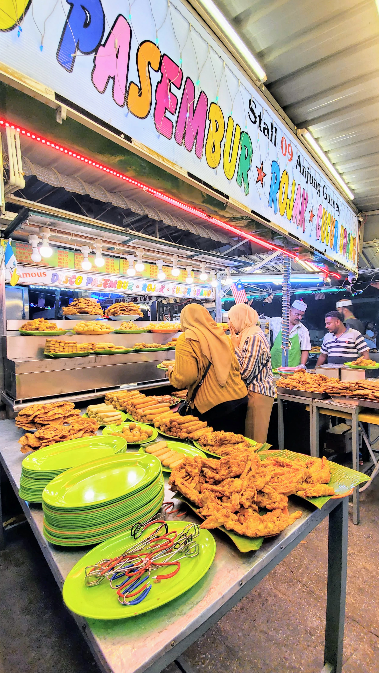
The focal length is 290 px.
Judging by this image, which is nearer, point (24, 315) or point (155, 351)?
point (155, 351)

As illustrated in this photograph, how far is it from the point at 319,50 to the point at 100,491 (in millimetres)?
4008

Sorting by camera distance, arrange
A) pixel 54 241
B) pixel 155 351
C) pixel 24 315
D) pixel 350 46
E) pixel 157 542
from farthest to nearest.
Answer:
pixel 24 315
pixel 54 241
pixel 155 351
pixel 350 46
pixel 157 542

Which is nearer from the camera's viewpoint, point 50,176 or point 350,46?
point 350,46

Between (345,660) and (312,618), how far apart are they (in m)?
0.30

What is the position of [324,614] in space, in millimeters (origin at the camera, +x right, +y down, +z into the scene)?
(988, 2043, 2113)

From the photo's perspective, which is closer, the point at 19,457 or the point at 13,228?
the point at 19,457

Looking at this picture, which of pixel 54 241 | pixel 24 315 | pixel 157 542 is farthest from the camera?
pixel 24 315

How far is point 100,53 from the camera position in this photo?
1.78 meters

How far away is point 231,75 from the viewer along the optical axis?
9.04 feet

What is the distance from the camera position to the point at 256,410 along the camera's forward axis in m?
3.60

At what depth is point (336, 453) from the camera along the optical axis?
186 inches

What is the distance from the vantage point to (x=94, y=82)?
177cm

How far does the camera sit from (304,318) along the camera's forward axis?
15.1 meters

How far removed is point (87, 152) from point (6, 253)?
6.25ft

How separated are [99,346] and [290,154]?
3507mm

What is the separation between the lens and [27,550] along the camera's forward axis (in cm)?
281

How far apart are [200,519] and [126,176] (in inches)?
105

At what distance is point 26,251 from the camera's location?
5.61m

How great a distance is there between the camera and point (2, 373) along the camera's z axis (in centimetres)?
337

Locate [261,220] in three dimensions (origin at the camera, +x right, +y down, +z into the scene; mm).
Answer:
(854, -1380, 3492)

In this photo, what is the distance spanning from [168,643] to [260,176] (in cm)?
376

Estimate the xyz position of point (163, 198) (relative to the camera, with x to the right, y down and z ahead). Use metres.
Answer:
(-0.26, -1.42, 3.04)
